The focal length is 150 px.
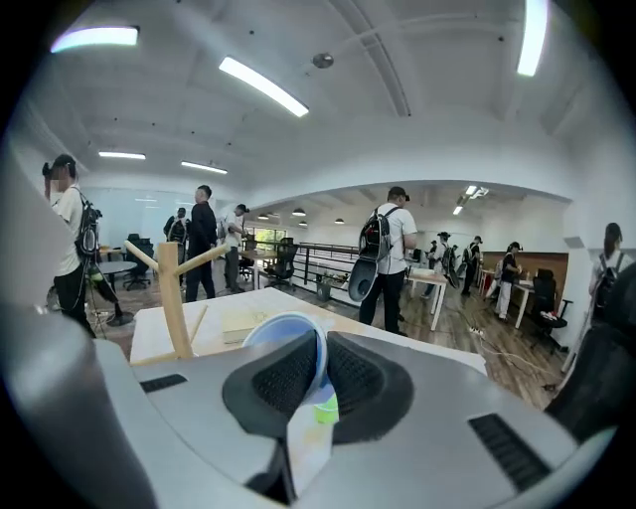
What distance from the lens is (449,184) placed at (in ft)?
6.007

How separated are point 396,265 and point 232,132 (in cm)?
471.8

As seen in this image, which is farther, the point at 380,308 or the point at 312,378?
the point at 380,308

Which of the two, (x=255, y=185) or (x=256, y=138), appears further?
(x=255, y=185)

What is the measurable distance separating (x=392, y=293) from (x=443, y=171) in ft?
6.801

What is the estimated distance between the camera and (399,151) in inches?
82.02

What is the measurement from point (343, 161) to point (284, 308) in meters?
3.026

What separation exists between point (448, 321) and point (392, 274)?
1836 millimetres

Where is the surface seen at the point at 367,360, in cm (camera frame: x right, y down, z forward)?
(2.3, 5.0, 6.4)

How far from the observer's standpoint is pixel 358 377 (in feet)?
0.219

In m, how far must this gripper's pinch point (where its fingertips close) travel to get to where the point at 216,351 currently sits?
0.463

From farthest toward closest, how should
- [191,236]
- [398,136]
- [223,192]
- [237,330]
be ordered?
[223,192]
[398,136]
[191,236]
[237,330]

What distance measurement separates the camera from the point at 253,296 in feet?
2.714

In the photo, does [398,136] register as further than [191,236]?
Yes

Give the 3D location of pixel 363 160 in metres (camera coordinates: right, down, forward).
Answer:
(0.790, -1.822, 2.481)

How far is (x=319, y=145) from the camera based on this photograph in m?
2.971

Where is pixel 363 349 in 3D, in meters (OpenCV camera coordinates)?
(0.023, 0.050, 0.073)

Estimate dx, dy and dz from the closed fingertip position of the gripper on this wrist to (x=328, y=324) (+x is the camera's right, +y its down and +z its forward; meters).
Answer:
(0.038, 0.234, 0.504)

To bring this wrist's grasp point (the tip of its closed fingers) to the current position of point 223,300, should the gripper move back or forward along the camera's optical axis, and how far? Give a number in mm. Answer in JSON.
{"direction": "forward", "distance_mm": 606}

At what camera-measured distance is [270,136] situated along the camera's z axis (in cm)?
315.2

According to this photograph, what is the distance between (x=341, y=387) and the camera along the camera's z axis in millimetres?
77

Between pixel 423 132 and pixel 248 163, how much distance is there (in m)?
4.962

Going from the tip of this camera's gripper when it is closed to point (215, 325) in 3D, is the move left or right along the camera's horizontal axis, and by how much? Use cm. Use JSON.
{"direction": "left", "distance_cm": 40.6}

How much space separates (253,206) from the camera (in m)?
4.603

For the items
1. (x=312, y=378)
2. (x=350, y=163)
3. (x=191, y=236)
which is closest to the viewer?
(x=312, y=378)

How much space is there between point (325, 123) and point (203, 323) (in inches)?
155.57

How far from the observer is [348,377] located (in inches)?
2.90
